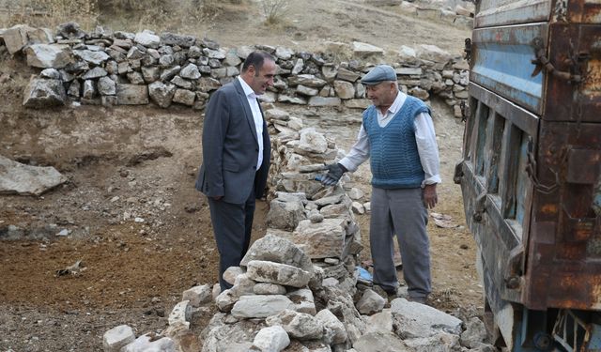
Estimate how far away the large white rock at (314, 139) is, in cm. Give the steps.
Opposite edges: (298, 145), (328, 145)
Physical size: about 31.5 cm
Size in pixels = 328 - 298 = 30 px
Focal length: about 630 px
Depth = focal length * physical size / size in pixels = 630 * 31.5 / 30 = 661.5 cm
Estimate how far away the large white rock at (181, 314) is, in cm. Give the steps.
Opposite edges: (184, 300), (184, 328)
Physical size: about 16.5 cm
Size in pixels = 328 - 300 = 28 px
Depth = focal length * physical size / size in pixels = 630 * 16.5 / 28 = 371.2 cm
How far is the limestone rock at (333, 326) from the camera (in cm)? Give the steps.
Opposite edges: (322, 309), (343, 343)
Physical size: about 20.3 cm
Size in pixels = sqrt((343 - 322)^2 + (343 - 309)^2) = 40 px
Depth = focal length * physical size / size in pixels = 630 * 20.3 / 40 = 319.7 cm
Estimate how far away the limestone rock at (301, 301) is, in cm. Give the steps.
Opposite edges: (303, 288), (313, 315)
Physical size: about 15.4 cm
Size in pixels = sqrt((313 - 303)^2 + (315 - 288)^2) = 29 px
Depth = focal length * physical size / size in pixels = 630 * 15.4 / 29 = 334.6 cm
